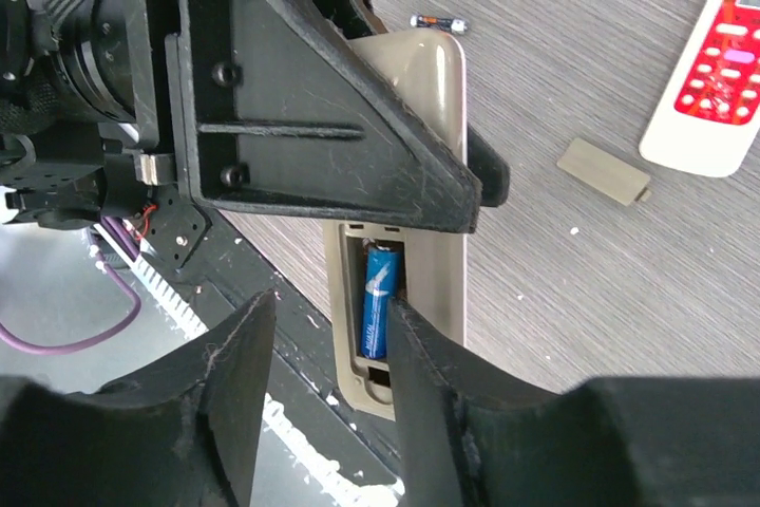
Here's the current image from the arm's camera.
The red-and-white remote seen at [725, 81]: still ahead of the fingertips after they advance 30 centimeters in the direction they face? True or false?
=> false
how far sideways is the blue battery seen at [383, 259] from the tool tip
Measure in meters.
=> 0.018 meters to the right
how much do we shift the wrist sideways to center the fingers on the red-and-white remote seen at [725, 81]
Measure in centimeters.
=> 23.6 centimeters to the right
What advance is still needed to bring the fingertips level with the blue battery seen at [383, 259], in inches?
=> ~0.4 inches
